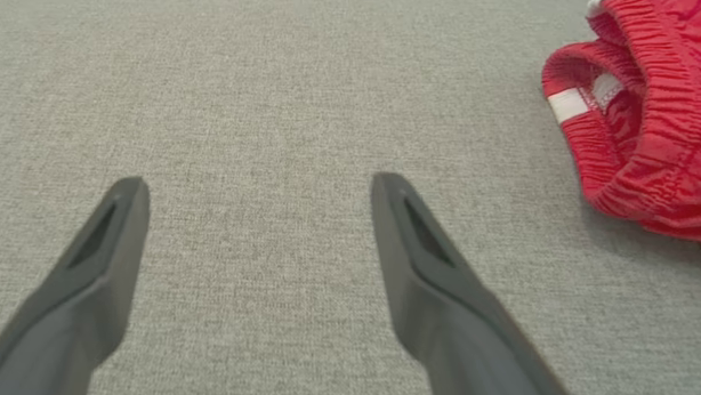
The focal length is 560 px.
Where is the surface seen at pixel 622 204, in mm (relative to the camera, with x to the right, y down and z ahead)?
(93, 2, 216)

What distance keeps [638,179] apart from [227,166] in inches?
5.92

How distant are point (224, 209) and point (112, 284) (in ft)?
0.47

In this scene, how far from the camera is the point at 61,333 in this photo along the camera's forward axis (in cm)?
6.9

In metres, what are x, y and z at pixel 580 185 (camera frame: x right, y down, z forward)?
(0.093, -0.006, 0.253)

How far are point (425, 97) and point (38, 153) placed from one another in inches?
7.39

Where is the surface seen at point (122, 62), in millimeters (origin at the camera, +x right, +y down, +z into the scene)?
(-126, -75, 295)

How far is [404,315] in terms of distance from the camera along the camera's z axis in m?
0.09

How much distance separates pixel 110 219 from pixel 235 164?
0.15m

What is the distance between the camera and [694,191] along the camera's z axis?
20.6cm

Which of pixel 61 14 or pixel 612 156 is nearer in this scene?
pixel 612 156

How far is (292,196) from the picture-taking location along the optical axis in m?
0.23

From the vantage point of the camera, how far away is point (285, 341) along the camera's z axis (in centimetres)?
18.7

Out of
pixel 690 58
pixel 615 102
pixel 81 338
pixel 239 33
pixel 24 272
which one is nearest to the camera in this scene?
pixel 81 338

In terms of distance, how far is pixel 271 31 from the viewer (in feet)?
1.10

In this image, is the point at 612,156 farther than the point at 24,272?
Yes

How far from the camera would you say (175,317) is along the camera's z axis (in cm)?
18.7

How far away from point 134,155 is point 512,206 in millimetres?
159

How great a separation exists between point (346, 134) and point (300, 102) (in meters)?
0.03

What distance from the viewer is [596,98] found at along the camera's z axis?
0.28 metres

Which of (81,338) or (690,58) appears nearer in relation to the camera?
(81,338)

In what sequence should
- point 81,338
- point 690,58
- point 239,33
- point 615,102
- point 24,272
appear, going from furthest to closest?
point 239,33
point 615,102
point 690,58
point 24,272
point 81,338

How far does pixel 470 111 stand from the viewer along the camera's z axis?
28.3 cm
